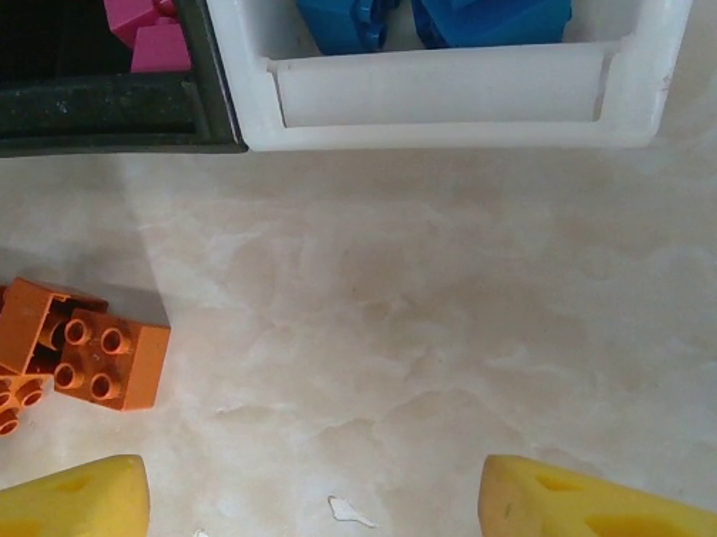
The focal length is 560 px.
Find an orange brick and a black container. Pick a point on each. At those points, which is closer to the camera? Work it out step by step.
Orange brick: at (113, 358), depth ~ 19.9 cm
Black container: at (20, 63), depth ~ 23.1 cm
Depths: 19.9 < 23.1
Closer to the camera: orange brick
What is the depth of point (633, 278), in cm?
17.2
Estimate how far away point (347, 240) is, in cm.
20.1
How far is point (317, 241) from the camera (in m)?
0.205
